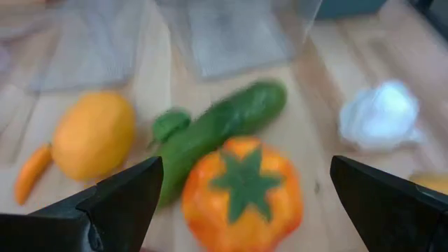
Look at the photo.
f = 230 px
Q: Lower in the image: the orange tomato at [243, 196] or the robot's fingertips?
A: the orange tomato at [243, 196]
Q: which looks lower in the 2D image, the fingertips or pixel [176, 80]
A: the fingertips
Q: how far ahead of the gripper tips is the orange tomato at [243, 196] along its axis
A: roughly 1.4 cm
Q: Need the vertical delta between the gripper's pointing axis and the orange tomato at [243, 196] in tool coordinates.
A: 2.7 cm down
